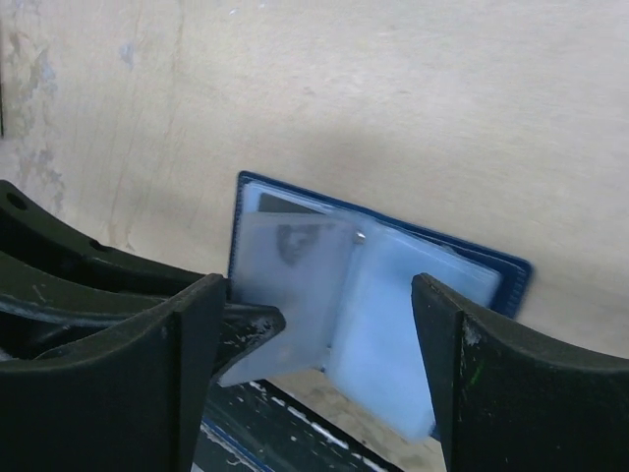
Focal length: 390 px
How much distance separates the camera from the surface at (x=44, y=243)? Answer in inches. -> ~5.5 inches
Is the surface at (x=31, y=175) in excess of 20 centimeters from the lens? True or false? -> true
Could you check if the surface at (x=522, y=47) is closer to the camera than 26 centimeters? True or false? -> true
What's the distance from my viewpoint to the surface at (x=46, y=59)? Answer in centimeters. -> ~31.1 centimeters
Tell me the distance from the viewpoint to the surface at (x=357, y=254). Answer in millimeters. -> ~193 millimeters
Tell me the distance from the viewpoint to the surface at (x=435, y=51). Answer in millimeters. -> ~162 millimeters
